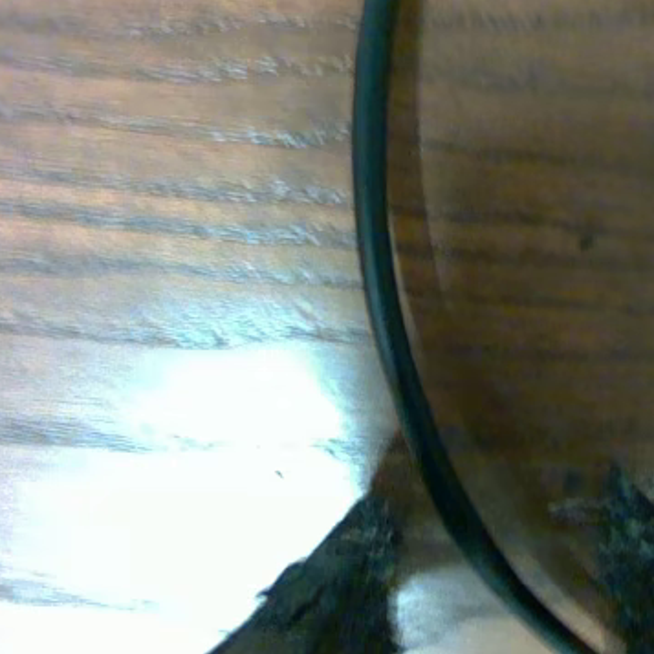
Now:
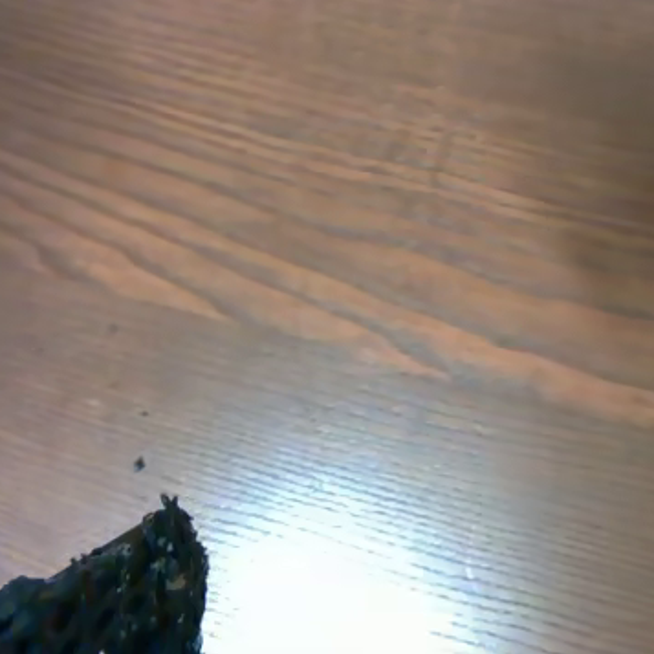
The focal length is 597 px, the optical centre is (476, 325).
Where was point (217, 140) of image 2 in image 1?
out of view
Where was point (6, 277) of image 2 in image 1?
out of view
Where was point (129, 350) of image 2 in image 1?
out of view
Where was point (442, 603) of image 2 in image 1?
out of view
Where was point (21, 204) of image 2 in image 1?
out of view
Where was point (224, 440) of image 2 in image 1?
out of view
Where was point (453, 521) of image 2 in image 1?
out of view
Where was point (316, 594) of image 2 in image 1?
out of view
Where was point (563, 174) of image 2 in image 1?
out of view
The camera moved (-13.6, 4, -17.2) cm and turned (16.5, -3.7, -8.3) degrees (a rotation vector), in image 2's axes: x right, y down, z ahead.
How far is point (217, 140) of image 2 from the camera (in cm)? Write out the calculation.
Same point in image 1: out of view, so can't triangulate
Estimated depth ≈ 28.0 cm
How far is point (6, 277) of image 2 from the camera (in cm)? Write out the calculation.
Same point in image 1: out of view, so can't triangulate
Estimated depth ≈ 28.4 cm
